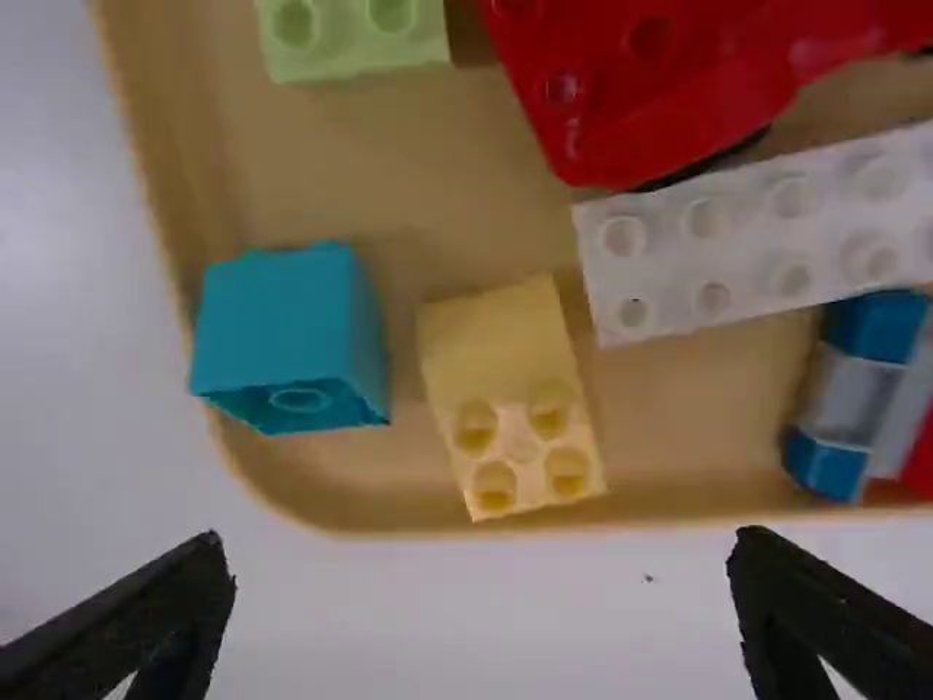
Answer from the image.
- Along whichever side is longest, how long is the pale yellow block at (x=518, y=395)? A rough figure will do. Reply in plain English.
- It's 2 in long.
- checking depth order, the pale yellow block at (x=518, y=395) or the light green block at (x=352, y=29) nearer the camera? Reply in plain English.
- The light green block, it seems.
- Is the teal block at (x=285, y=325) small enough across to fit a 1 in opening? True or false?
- false
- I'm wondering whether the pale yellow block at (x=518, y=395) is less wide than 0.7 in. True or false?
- false
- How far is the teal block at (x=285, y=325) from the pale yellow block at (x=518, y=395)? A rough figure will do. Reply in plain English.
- I'd say 2 in.
